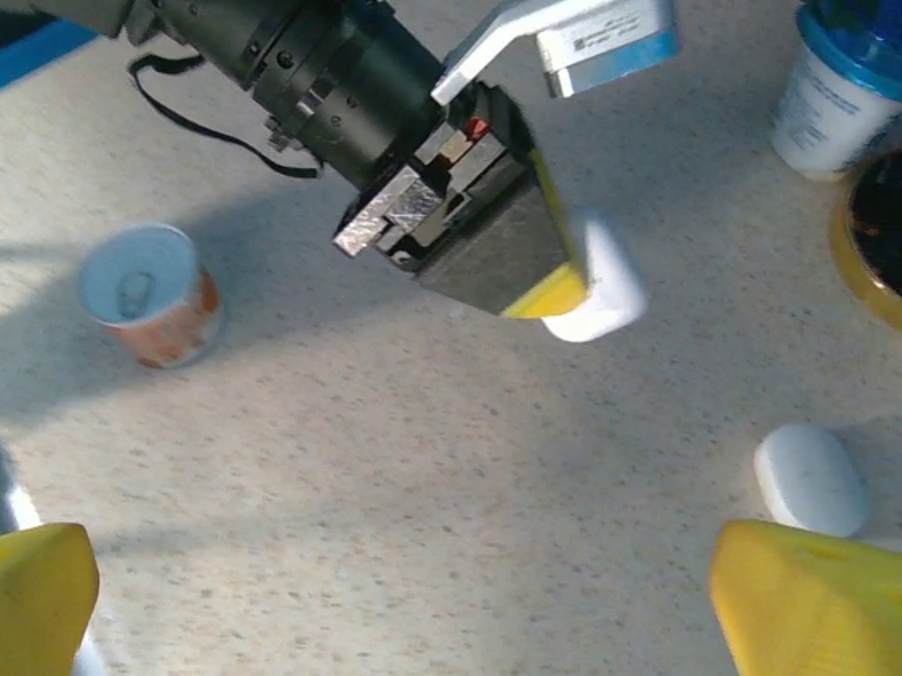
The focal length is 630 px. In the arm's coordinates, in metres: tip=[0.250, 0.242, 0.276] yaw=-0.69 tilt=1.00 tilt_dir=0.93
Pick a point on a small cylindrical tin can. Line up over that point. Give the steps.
Small cylindrical tin can: at (146, 292)
Going straight down, the gripper lands at: (443, 653)
Gap right in the picture ≈ -0.166 m
Gap up in the picture ≈ 0.191 m
Picture right, in the arm's axes = (cos(yaw), sin(yaw)) = (cos(-0.69), sin(-0.69)) = (0.771, -0.637)
Picture up, in the arm's axes = (-sin(yaw), cos(yaw)) = (0.637, 0.771)
Move = gap right × picture right + gap up × picture up = -0.166 × (0.771, -0.637) + 0.191 × (0.637, 0.771) = (-0.006, 0.253) m
New position = tip + move = (0.250, 0.242) + (-0.006, 0.253) = (0.244, 0.495) m
Length of the move = √((-0.006)² + 0.253²) = 0.253 m
Lined up to begin with (within 0.02 m)? 0.253 ≥ 0.02, so no
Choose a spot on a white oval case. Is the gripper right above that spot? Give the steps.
White oval case: at (811, 476)
Going straight down, the gripper lands at: (443, 653)
Gap right in the picture ≈ 0.191 m
Gap up in the picture ≈ 0.076 m
Picture right, in the arm's axes = (cos(yaw), sin(yaw)) = (cos(-0.69), sin(-0.69)) = (0.771, -0.637)
Picture up, in the arm's axes = (-sin(yaw), cos(yaw)) = (0.637, 0.771)
Move = gap right × picture right + gap up × picture up = 0.191 × (0.771, -0.637) + 0.076 × (0.637, 0.771) = (0.196, -0.063) m
New position = tip + move = (0.250, 0.242) + (0.196, -0.063) = (0.446, 0.179) m
Length of the move = √(0.196² + (-0.063)²) = 0.206 m
Lined up (within 0.02 m)? 0.206 ≥ 0.02, so no
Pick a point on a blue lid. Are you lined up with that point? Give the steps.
Blue lid: at (861, 31)
Going straight down, the gripper lands at: (443, 653)
Gap right in the picture ≈ 0.259 m
Gap up in the picture ≈ 0.310 m
Picture right, in the arm's axes = (cos(yaw), sin(yaw)) = (cos(-0.69), sin(-0.69)) = (0.771, -0.637)
Picture up, in the arm's axes = (-sin(yaw), cos(yaw)) = (0.637, 0.771)
Move = gap right × picture right + gap up × picture up = 0.259 × (0.771, -0.637) + 0.310 × (0.637, 0.771) = (0.397, 0.074) m
New position = tip + move = (0.250, 0.242) + (0.397, 0.074) = (0.647, 0.316) m
Length of the move = √(0.397² + 0.074²) = 0.404 m
Lined up (within 0.02 m)? 0.404 ≥ 0.02, so no
